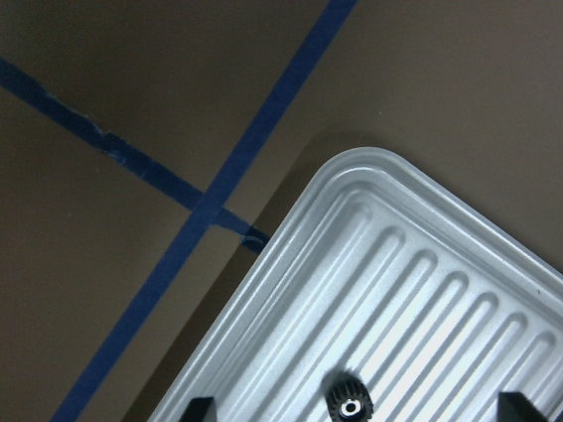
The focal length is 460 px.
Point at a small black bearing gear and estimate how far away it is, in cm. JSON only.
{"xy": [350, 404], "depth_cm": 22.4}
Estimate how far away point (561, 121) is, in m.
0.216
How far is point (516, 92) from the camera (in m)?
0.211
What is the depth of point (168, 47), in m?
0.190
